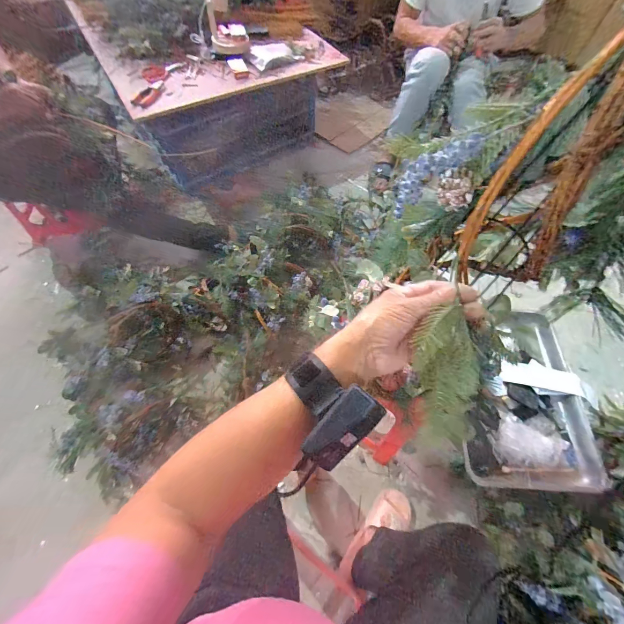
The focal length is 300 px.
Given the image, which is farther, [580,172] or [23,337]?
[23,337]

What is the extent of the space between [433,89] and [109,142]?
1.260m

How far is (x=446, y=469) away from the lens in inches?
36.11

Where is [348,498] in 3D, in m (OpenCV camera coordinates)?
(0.108, 0.550, 0.890)

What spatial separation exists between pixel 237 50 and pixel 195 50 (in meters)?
0.174

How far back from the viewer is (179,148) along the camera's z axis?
141.2 centimetres

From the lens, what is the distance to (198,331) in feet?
3.403

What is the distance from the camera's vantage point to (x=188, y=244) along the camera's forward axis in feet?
4.890

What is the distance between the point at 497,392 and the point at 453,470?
0.906 feet

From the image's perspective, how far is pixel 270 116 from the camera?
1.555 metres

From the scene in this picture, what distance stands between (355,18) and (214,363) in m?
2.245

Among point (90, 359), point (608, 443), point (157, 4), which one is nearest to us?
point (90, 359)

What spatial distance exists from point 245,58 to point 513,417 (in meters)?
1.637

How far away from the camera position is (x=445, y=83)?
1.236 metres

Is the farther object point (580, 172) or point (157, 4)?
point (157, 4)

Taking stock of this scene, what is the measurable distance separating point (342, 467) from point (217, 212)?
128.3cm

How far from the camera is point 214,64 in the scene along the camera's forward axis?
1251 millimetres

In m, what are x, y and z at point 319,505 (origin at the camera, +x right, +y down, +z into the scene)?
(0.023, 0.562, 0.875)

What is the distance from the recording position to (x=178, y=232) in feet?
4.808

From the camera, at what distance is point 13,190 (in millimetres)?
1161

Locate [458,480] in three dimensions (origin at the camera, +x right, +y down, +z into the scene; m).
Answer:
(0.436, 0.502, 0.901)

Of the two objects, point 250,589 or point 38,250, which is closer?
point 250,589

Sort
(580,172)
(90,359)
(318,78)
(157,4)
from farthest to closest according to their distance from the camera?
(318,78) > (157,4) > (90,359) > (580,172)
